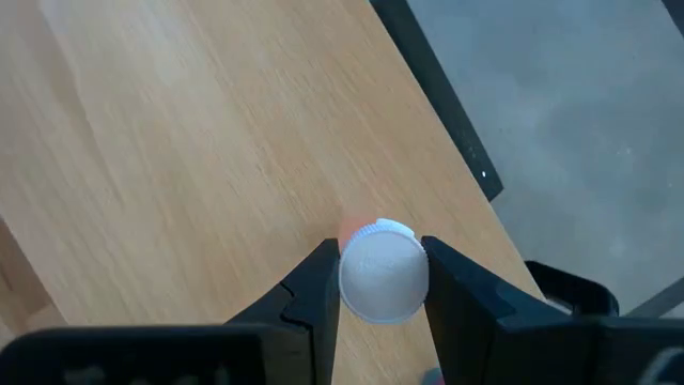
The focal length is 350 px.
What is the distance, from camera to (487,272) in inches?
3.11

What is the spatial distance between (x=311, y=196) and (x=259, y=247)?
34mm

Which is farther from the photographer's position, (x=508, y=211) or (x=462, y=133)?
(x=508, y=211)

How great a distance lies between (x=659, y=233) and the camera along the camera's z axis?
117.1 cm

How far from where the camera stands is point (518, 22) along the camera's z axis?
1.152 meters

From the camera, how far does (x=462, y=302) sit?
71 mm

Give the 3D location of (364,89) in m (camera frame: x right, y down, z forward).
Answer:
(0.007, -0.049, 0.162)

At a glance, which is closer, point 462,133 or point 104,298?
point 104,298

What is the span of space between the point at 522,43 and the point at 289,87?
4.093 ft

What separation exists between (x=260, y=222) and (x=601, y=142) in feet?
4.450

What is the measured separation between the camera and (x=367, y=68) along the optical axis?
162 mm

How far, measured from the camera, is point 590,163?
45.62 inches

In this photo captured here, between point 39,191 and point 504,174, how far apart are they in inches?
46.55

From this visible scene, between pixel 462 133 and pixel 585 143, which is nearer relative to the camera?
pixel 462 133

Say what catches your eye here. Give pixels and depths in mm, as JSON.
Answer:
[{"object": "pink-red bottle", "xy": [382, 272], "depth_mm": 93}]

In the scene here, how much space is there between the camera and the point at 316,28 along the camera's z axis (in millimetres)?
161

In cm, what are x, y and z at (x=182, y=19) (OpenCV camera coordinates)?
(-7.7, -8.0, 15.8)

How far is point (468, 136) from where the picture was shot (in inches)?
26.05
